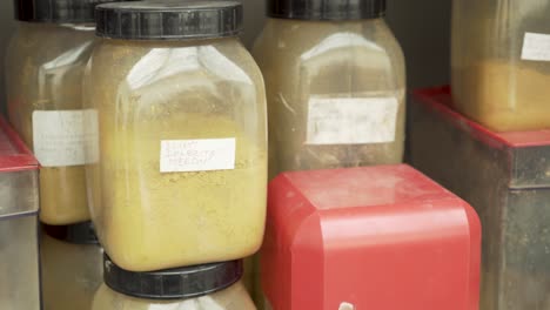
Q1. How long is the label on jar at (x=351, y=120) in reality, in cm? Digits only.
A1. 7.6

